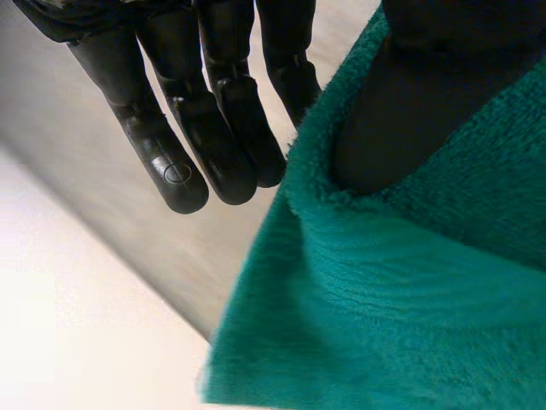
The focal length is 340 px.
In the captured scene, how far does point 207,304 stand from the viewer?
2.116ft

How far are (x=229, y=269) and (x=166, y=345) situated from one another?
7.27 inches

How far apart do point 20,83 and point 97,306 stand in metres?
0.551

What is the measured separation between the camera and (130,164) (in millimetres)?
698

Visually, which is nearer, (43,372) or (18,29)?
(43,372)

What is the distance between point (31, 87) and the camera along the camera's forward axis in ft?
2.489

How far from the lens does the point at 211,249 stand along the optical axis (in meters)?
0.644

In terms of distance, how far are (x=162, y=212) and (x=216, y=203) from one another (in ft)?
0.399

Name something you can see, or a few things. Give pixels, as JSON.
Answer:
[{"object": "towel", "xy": [401, 291]}]

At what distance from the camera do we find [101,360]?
59.5 centimetres

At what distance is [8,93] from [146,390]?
73.3 cm

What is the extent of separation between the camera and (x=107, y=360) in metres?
0.595

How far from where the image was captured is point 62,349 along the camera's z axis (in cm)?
59.2

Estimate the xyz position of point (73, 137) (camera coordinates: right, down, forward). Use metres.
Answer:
(-0.441, -0.156, 0.733)

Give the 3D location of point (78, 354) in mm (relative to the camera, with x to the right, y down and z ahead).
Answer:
(-348, 261, 593)

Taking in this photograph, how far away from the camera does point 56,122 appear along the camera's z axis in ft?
2.444
